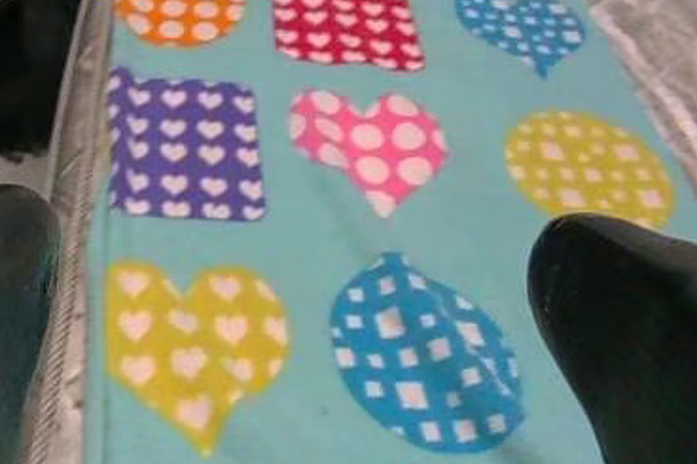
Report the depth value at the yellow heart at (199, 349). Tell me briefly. From the viewpoint of this photo, the yellow heart at (199, 349) is 46.6 cm away.
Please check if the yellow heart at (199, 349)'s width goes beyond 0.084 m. yes
